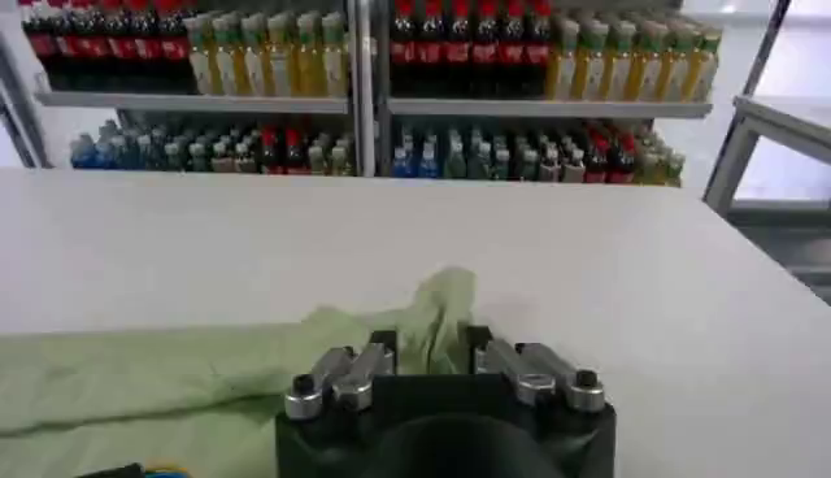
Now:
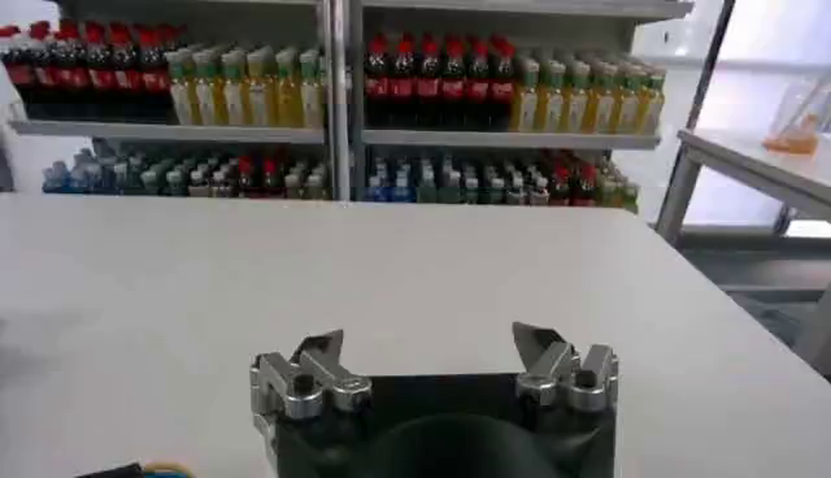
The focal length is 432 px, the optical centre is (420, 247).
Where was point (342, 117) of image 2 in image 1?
[366, 85]
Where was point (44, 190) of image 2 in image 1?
[72, 163]
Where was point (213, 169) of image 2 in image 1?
[236, 141]
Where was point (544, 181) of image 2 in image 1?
[580, 153]
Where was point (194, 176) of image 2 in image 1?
[216, 148]
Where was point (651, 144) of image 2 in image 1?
[700, 113]
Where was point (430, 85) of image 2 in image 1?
[460, 49]
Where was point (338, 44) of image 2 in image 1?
[362, 6]
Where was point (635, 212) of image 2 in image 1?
[679, 186]
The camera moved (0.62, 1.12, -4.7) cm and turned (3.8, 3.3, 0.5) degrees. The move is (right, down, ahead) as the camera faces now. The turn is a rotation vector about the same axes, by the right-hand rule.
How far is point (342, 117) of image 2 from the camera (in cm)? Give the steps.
Match in image 1: (366, 85)
Lens distortion: small
Corrected for the turn = (366, 85) rotated by (-3.8, -3.3, -0.5) degrees = (341, 116)
Parallax in x = 341 - 342 = -1 px, too small to triangulate
Estimated depth ≈ 112.8 cm
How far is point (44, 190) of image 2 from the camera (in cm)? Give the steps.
Match in image 1: (72, 163)
Lens distortion: small
Corrected for the turn = (72, 163) rotated by (-3.8, -3.3, -0.5) degrees = (32, 192)
Parallax in x = 32 - 44 = -12 px
Pixels from centre = 32 - 420 = -388 px
Depth = (focal length × move right - pixels from centre × move ahead) / parallax = (432 × 0.62 - (-388) × (-4.7)) / (-12) = (267.84 - 1823.6) / (-12) = -1555.76 / (-12) = 129.6 cm
